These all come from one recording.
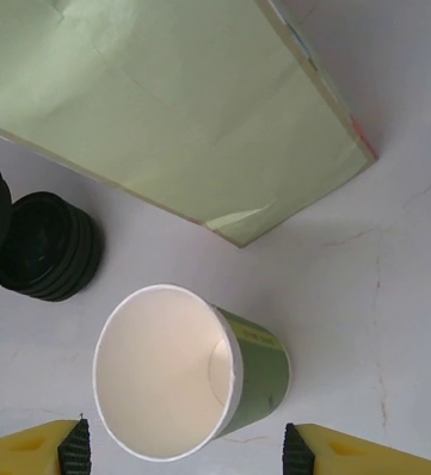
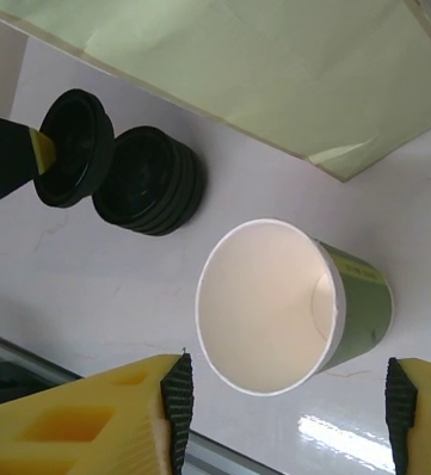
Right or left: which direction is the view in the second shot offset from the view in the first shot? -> left
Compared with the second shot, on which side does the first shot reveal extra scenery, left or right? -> right
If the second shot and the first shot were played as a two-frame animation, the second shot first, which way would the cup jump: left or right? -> left
